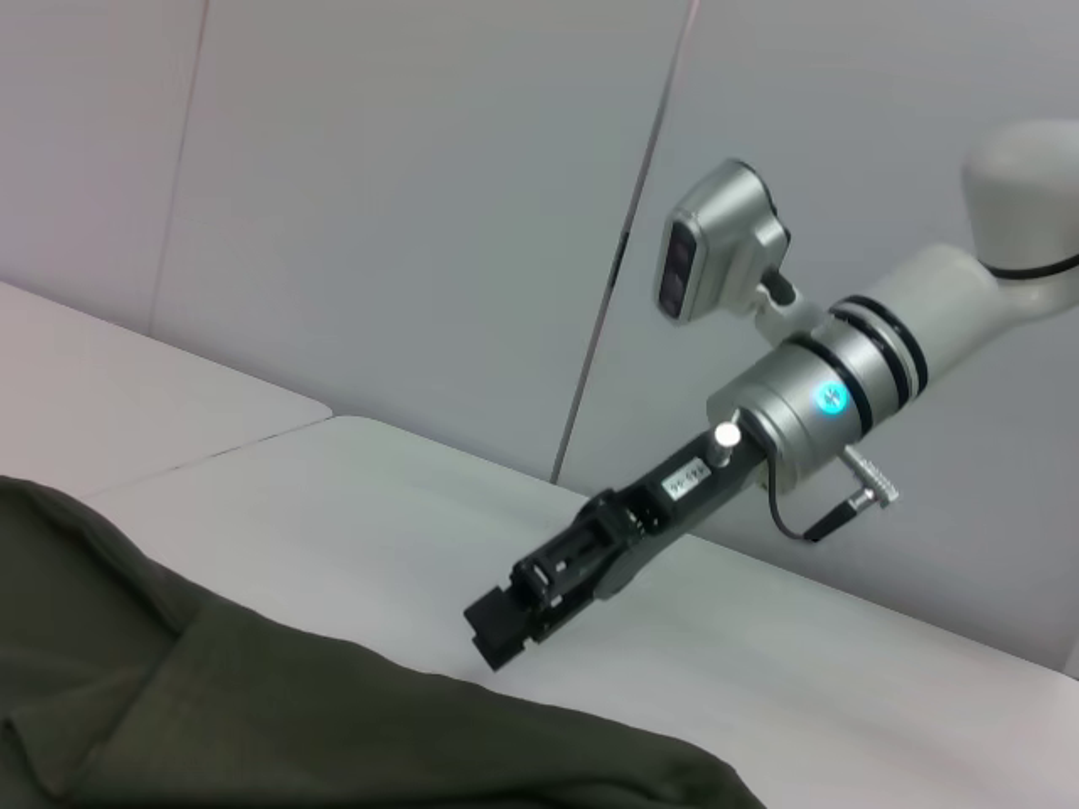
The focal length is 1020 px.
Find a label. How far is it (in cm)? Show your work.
Location: (687, 479)
Opposite edges: (666, 493), (706, 464)
Size in pixels = √((706 − 666)² + (493 − 464)²) = 49 px
Physical size ≈ 2.3 cm
Distance from the camera = focal length × physical size / size in pixels = 1020 × 2.3 / 49 = 47.9 cm
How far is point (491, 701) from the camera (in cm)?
41.7
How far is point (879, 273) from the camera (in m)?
0.718
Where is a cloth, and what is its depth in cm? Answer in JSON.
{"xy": [152, 691], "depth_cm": 39.5}
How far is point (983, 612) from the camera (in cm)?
72.9
